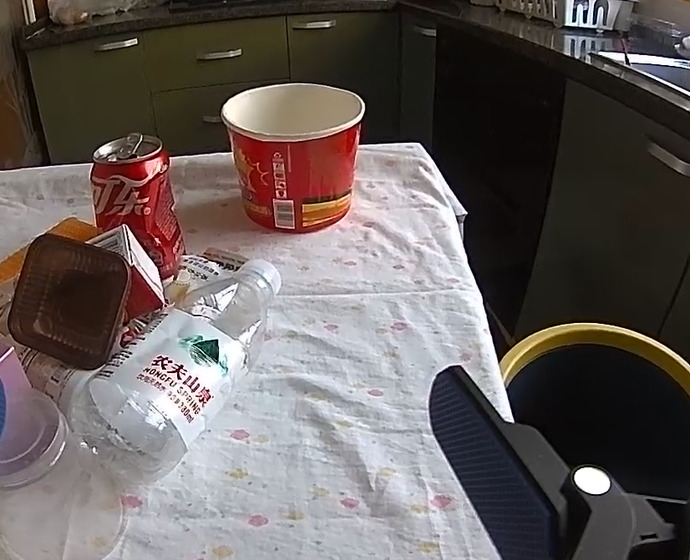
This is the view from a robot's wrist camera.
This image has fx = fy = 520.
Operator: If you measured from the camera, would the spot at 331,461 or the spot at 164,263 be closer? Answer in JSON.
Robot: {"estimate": "spot at 331,461"}
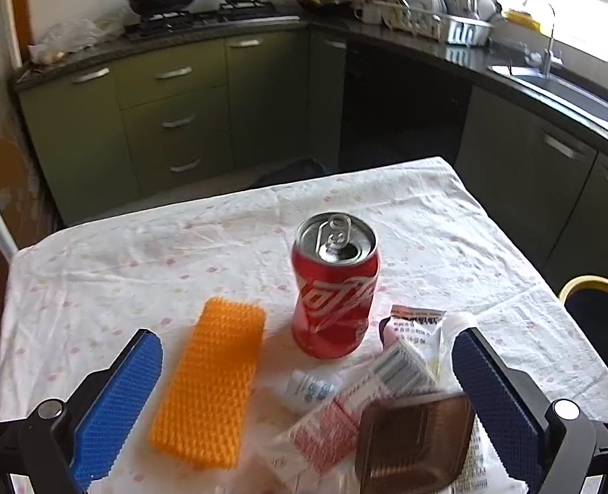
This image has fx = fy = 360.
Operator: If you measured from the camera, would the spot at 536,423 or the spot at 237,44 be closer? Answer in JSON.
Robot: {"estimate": "spot at 536,423"}
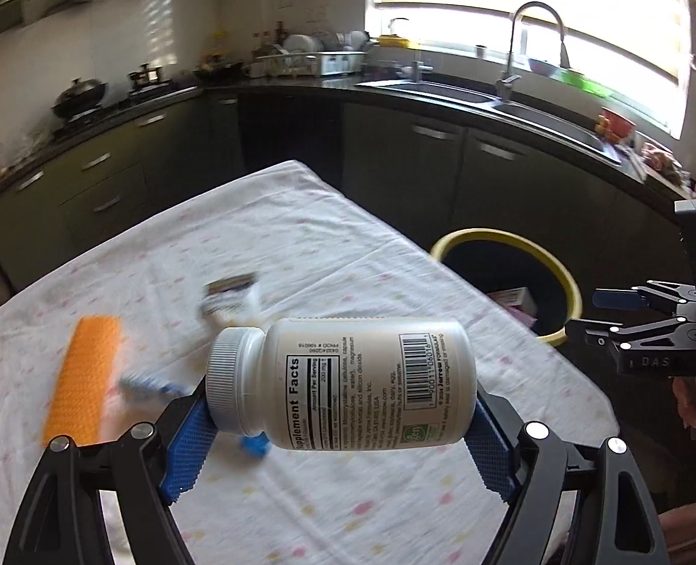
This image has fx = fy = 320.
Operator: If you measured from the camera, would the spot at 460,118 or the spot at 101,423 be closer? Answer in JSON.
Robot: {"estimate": "spot at 101,423"}
